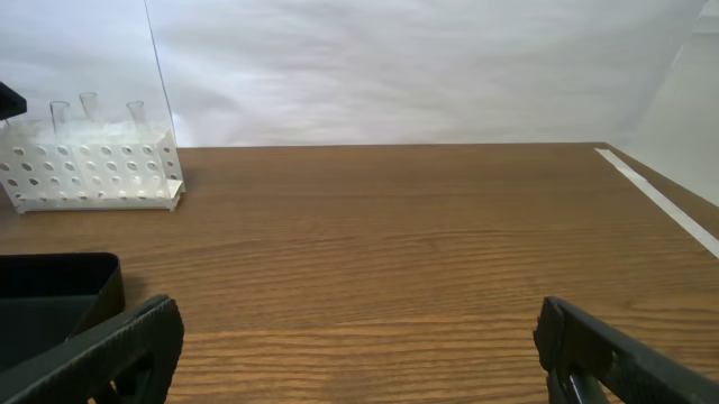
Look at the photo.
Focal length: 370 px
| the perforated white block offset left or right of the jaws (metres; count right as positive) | -0.302 |
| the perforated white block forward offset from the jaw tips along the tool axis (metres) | 0.273 |
